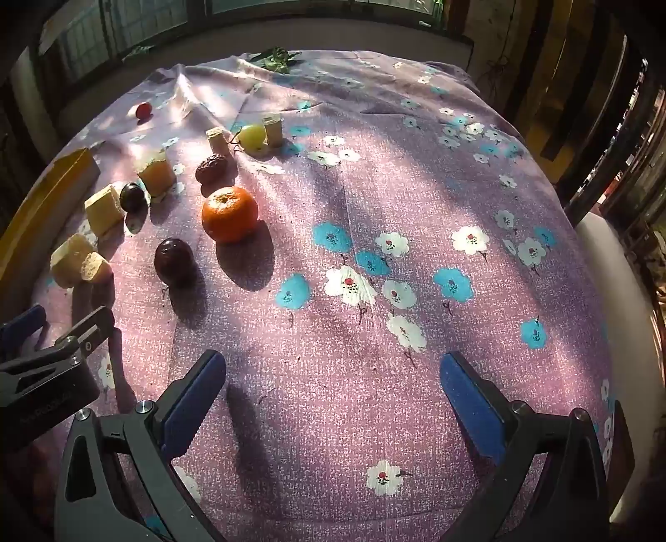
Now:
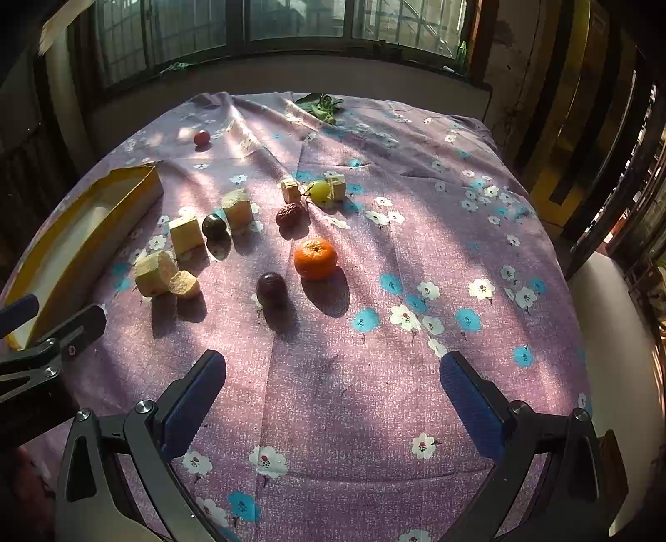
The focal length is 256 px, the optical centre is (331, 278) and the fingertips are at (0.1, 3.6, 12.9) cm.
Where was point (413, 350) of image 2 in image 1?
[362, 336]
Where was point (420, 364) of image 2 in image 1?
[374, 358]
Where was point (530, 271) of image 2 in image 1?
[533, 218]
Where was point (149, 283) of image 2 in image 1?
[64, 273]
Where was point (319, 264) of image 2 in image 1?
[226, 219]
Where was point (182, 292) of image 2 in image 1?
[91, 277]
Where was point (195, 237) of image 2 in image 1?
[110, 213]
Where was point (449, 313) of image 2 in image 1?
[424, 275]
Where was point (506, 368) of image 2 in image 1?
[511, 353]
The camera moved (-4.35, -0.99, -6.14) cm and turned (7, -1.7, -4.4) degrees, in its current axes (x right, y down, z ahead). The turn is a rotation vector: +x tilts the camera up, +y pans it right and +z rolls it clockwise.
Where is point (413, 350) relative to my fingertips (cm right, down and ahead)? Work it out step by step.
In image 1: (362, 336)
Lens distortion: too large to triangulate
Depth ≈ 17.0 cm
Right of the camera ≈ 5.9 cm
Down from the camera ≈ 5.1 cm
From the fingertips = (right, down, depth) - fingertips = (5.9, 5.1, 17.0) - (0.1, 3.6, 12.9) = (5.8, 1.5, 4.1) cm
Between the fingers? no
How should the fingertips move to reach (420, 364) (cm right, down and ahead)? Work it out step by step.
In image 1: (374, 358)
Lens distortion: too large to triangulate
Depth ≈ 16.6 cm
Right of the camera ≈ 6.3 cm
Down from the camera ≈ 6.0 cm
From the fingertips = (right, down, depth) - fingertips = (6.3, 6.0, 16.6) - (0.1, 3.6, 12.9) = (6.2, 2.4, 3.7) cm
Between the fingers? no
